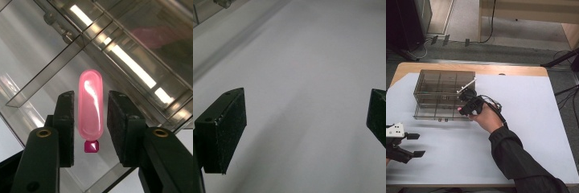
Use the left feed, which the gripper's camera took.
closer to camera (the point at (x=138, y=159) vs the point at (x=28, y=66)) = point at (x=138, y=159)
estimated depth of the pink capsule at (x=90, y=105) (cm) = 9
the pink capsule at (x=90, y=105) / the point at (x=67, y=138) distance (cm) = 2
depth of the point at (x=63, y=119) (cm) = 7
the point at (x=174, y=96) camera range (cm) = 15
